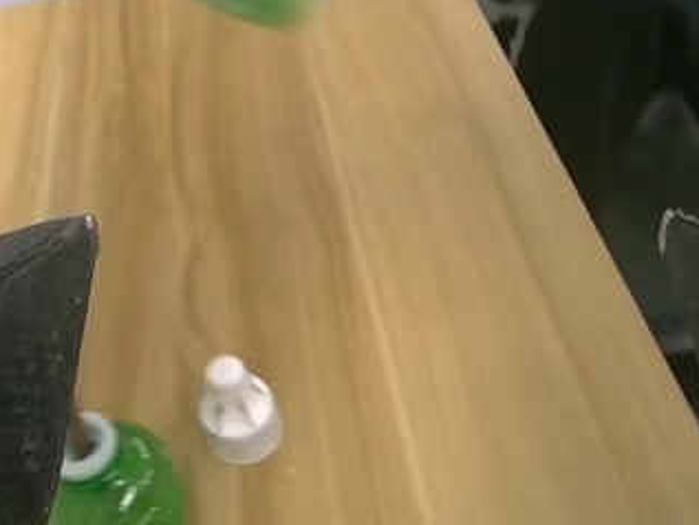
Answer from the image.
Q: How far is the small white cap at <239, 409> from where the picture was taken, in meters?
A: Approx. 0.303 m
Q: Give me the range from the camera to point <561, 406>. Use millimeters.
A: Approx. 317 mm
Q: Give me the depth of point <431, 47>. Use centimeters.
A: Approx. 45.8 cm
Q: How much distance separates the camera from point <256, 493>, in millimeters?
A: Approx. 310 mm
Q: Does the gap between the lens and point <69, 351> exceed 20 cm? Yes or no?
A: No
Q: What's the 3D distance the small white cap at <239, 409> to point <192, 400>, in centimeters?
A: Approx. 3.6 cm
